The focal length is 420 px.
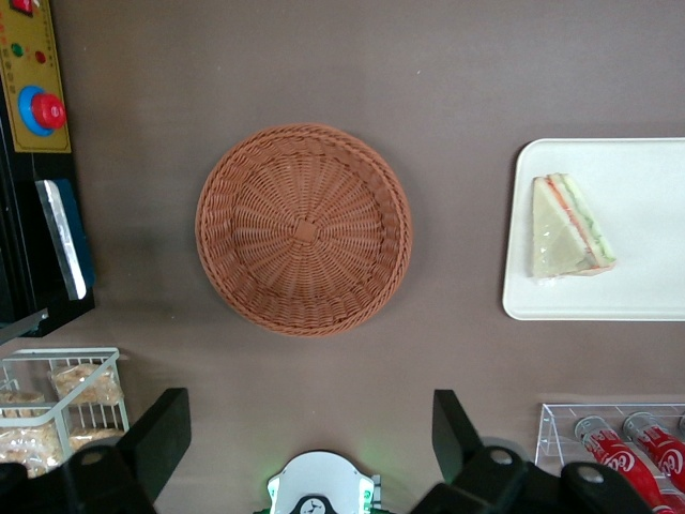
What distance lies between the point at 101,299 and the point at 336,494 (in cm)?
48.5

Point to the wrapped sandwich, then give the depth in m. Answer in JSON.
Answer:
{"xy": [569, 227], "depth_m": 0.528}

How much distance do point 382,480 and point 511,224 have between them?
49.6cm

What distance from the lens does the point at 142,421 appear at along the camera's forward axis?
0.404 feet

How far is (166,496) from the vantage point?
76.6cm

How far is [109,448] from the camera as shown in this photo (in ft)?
0.357

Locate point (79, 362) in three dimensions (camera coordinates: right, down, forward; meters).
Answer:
(-0.434, 0.163, 0.674)

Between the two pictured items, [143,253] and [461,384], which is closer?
[143,253]

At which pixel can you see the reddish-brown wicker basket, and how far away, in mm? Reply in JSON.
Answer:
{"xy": [305, 229], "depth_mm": 599}

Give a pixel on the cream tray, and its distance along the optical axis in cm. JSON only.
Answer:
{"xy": [642, 290], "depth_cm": 61.8}

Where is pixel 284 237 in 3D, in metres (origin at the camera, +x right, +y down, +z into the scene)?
(-0.089, -0.037, 0.604)

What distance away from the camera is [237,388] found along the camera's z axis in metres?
0.697

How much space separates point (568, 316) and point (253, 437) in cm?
55.8

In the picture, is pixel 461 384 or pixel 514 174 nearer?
pixel 514 174

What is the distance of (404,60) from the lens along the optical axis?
1.793 ft

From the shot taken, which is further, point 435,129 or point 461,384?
point 461,384

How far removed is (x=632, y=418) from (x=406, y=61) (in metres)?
0.654

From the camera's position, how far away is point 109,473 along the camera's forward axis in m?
0.098

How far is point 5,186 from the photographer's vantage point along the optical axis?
1.542 feet

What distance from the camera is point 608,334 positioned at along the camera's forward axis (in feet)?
2.110
